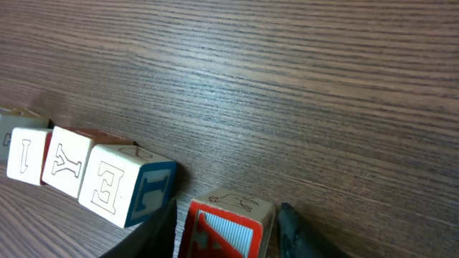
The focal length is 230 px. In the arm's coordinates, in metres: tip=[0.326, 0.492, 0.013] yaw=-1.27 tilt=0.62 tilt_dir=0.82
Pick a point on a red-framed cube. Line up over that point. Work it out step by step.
Red-framed cube: at (216, 233)
Spot straight below the gripper: (226, 213)
Offset right in the picture ≈ 0.000 m
Offset up in the picture ≈ -0.004 m
Picture right, in the arm's axes = (cos(yaw), sin(yaw)) = (cos(-1.27), sin(-1.27)) = (0.296, -0.955)
Picture up, in the arm's axes = (-sin(yaw), cos(yaw)) = (0.955, 0.296)
Move = offset right * picture right + offset up * picture up = 0.000 * (0.296, -0.955) + (-0.004) * (0.955, 0.296) = (-0.004, -0.001) m
Target = tip + move = (0.326, 0.492) + (-0.004, -0.001) = (0.322, 0.491) m
Length of the move = sqrt((-0.004)^2 + (-0.001)^2) = 0.004 m
Lined up already (within 0.02 m)? 0.004 < 0.02, so yes
